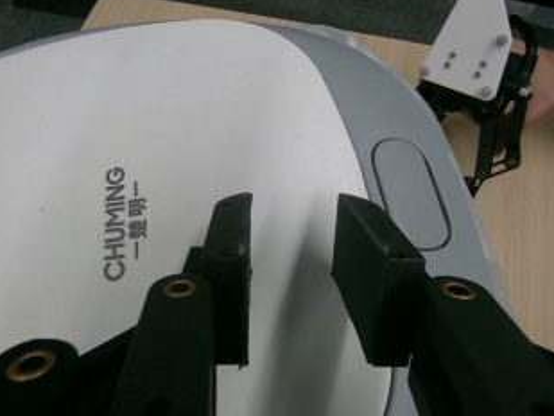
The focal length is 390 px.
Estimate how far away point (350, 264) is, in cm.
8.7
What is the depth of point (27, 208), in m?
0.124
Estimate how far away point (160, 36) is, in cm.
15.5
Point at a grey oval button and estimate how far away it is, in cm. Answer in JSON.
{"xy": [411, 192], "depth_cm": 12.8}
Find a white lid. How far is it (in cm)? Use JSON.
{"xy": [60, 121], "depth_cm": 13.9}
